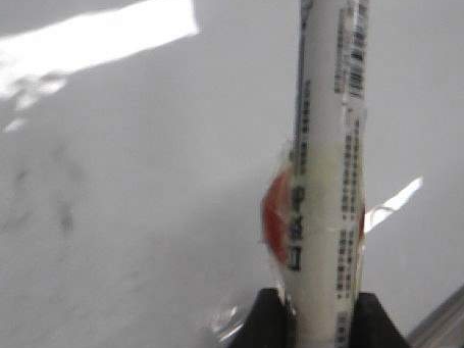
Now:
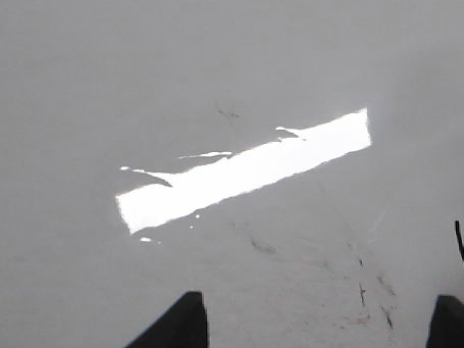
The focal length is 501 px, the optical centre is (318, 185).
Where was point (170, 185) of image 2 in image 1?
out of view
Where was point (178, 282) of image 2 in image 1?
out of view
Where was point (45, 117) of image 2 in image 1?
out of view
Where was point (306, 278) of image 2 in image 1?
out of view
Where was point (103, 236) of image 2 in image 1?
out of view
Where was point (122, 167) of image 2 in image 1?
out of view
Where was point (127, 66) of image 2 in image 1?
out of view
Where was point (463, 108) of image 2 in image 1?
out of view
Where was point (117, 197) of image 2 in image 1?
out of view
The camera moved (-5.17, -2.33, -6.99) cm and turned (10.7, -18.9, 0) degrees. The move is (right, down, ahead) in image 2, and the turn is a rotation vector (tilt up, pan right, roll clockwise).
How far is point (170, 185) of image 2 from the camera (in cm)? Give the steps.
In image 1: out of view, so can't triangulate
Estimated depth ≈ 23.3 cm
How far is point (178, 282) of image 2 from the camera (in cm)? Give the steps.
In image 1: out of view, so can't triangulate
Estimated depth ≈ 21.6 cm
